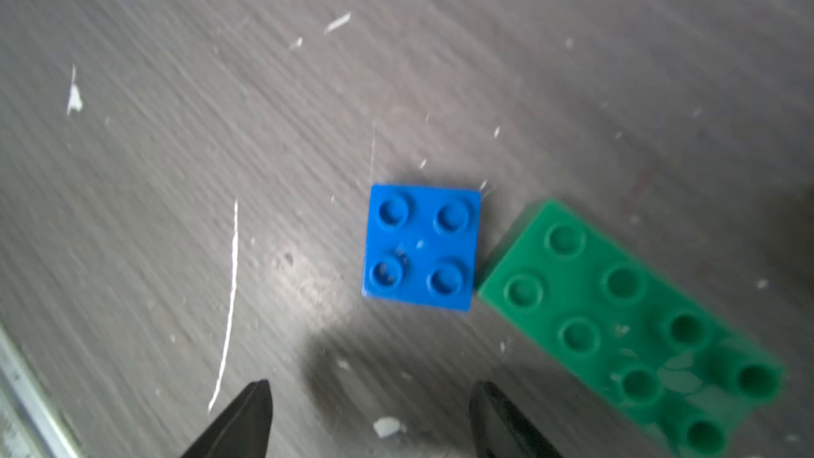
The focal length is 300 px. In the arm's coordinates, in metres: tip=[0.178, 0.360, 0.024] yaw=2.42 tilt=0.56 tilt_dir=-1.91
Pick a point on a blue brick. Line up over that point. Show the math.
Blue brick: at (424, 222)
Going straight down, the gripper lands at: (386, 381)
Error right in the image ≈ 0.015 m
Error up in the image ≈ 0.051 m
Image right, in the arm's axes = (cos(yaw), sin(yaw)) = (cos(2.42), sin(2.42)) = (-0.751, 0.661)
Image up, in the arm's axes = (-sin(yaw), cos(yaw)) = (-0.661, -0.751)
Move = error right × image right + error up × image up = 0.015 × (-0.751, 0.661) + 0.051 × (-0.661, -0.751) = (-0.045, -0.028) m
Goal = tip + move = (0.178, 0.360) + (-0.045, -0.028) = (0.133, 0.332) m
Distance to move = √((-0.045)² + (-0.028)²) = 0.053 m
Lined up before moving (within 0.02 m)? 0.053 ≥ 0.02, so no
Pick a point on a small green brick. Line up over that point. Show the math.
Small green brick: at (676, 369)
Going straight down, the gripper lands at: (386, 381)
Error right in the image ≈ 0.073 m
Error up in the image ≈ 0.019 m
Image right, in the arm's axes = (cos(yaw), sin(yaw)) = (cos(2.42), sin(2.42)) = (-0.751, 0.661)
Image up, in the arm's axes = (-sin(yaw), cos(yaw)) = (-0.661, -0.751)
Move = error right × image right + error up × image up = 0.073 × (-0.751, 0.661) + 0.019 × (-0.661, -0.751) = (-0.067, 0.034) m
Goal = tip + move = (0.178, 0.360) + (-0.067, 0.034) = (0.111, 0.394) m
Distance to move = √((-0.067)² + 0.034²) = 0.075 m
Lined up before moving (within 0.02 m)? 0.075 ≥ 0.02, so no
